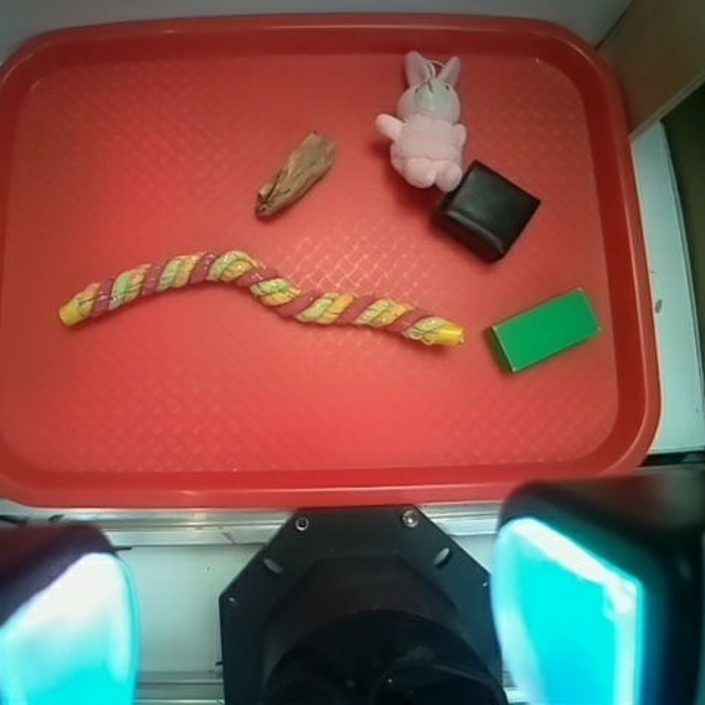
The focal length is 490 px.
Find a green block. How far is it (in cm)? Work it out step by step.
Location: (542, 329)
Endpoints: (531, 307), (554, 356)
Span in pixels = √((554 − 531)² + (356 − 307)²) = 54 px
True span ≈ 3.3 cm
Distance from the camera = focal length × true span / span in pixels = 490 × 3.3 / 54 = 29.9 cm
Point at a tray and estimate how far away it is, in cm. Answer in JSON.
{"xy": [137, 162], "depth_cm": 29.9}
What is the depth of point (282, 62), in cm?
30.8
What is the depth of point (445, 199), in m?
0.289
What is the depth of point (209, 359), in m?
0.289
